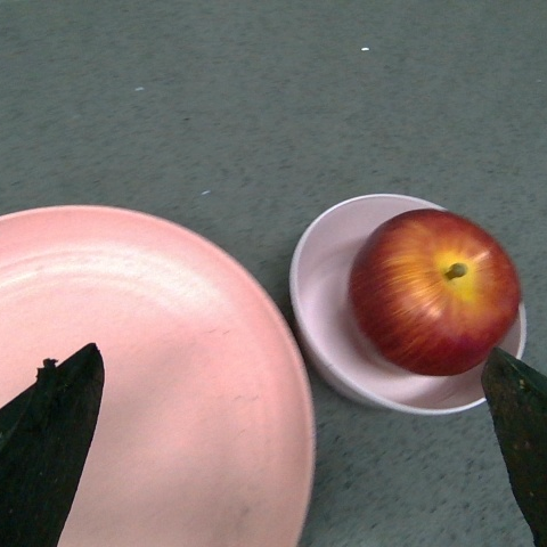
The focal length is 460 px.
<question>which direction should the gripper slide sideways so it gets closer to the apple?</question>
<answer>Right.</answer>
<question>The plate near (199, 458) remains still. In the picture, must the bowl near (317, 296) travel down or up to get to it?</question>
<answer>Down.</answer>
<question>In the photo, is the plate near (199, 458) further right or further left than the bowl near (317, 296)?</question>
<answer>Left.</answer>
